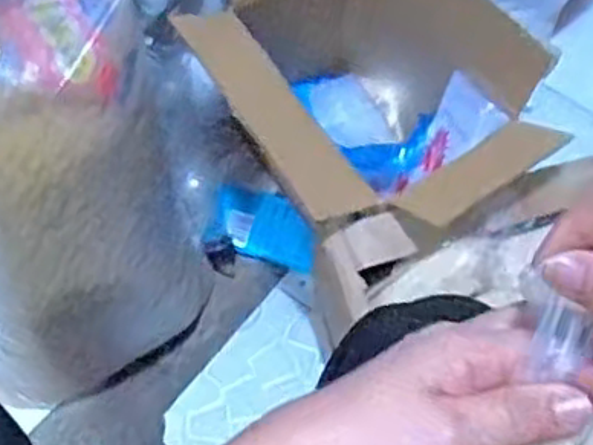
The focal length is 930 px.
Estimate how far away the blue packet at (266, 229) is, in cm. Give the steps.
Edge pixels: (218, 208), (315, 242)
True span: about 11.5 cm
Apparent span = sqrt((315 - 218)^2 + (242 - 208)^2) = 103 px
Distance from the camera = focal length * true span / apparent span = 930 * 11.5 / 103 = 103.8 cm
